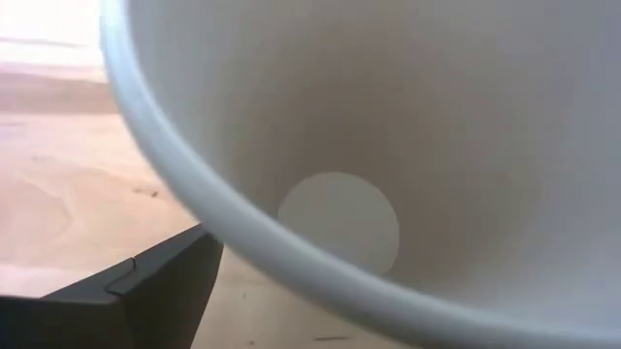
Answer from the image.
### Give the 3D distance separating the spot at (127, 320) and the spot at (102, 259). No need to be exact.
8cm

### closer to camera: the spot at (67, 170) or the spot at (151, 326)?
the spot at (151, 326)

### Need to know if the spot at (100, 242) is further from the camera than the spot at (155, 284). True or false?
true

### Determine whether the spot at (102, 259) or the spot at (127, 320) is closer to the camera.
the spot at (127, 320)

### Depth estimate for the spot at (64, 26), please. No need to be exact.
17cm

